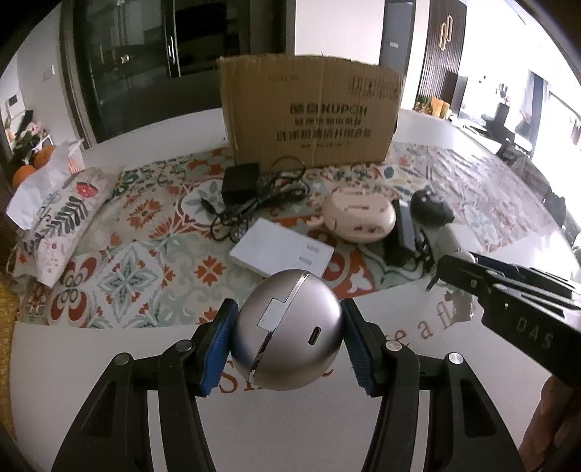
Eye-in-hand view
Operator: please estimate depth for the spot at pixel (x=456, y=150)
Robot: 16.4 inches
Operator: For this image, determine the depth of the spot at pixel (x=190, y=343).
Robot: 3.0 inches
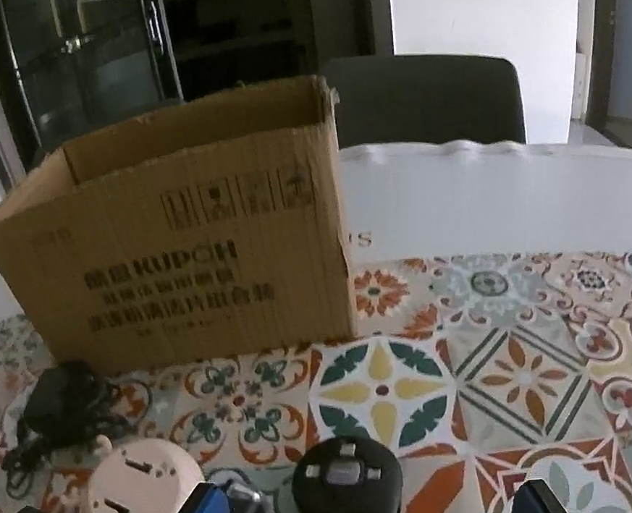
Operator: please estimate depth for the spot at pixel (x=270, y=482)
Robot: 8.6 inches
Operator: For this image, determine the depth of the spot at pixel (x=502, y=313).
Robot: 11.9 inches
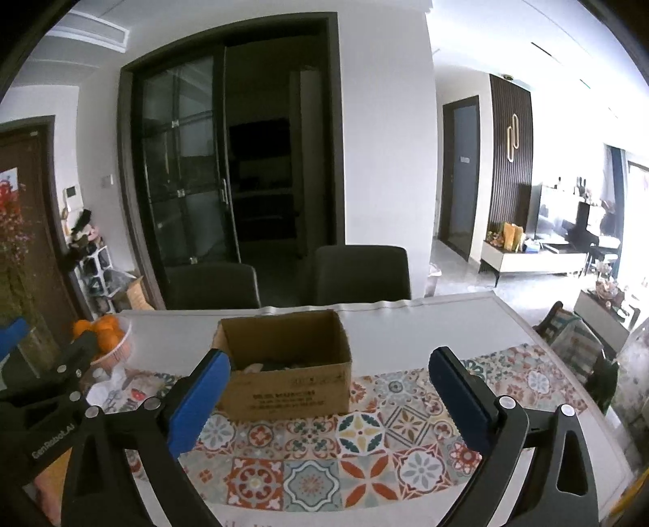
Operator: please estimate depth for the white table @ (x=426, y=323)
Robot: 26.4 inches
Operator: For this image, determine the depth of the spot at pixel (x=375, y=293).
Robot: 36.6 inches
